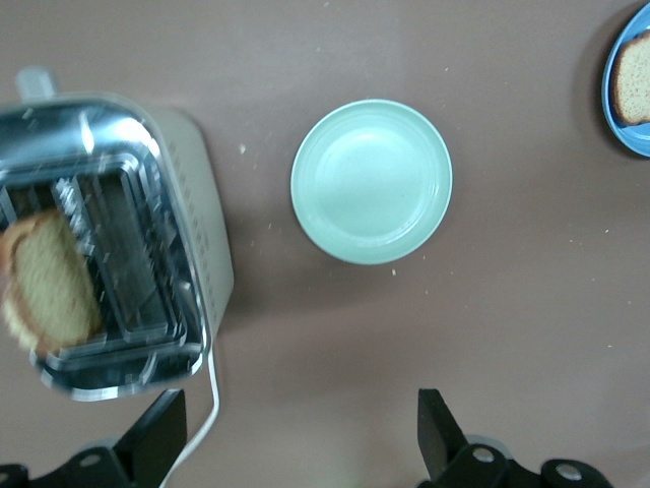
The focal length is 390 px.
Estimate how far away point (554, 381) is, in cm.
62.2
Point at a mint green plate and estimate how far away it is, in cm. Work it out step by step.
Location: (371, 175)
Opposite edges: (371, 100), (371, 263)
Size in pixels = 263 - 100 = 163 px
Actual size ≈ 20.0 cm
Depth = focal length × actual size / size in pixels = 390 × 20.0 / 163 = 47.9 cm
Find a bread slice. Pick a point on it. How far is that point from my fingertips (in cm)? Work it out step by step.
Where the fingertips would meet: pixel (303, 397), depth ≈ 16.4 cm
Bread slice: pixel (51, 309), depth ≈ 29.7 cm
Ahead = object depth - fingertip depth = 29.7 - 16.4 = 13.3 cm
Right of the fingertips ≈ -20.1 cm
Down from the fingertips ≈ -1.6 cm
Straight-line distance = √(ahead² + right² + down²) = √(13.3² + (-20.1)² + (-1.6)²) = 24.2 cm
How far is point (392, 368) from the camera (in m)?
0.583
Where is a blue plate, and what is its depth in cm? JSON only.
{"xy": [635, 136], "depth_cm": 51.3}
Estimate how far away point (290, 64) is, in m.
0.455
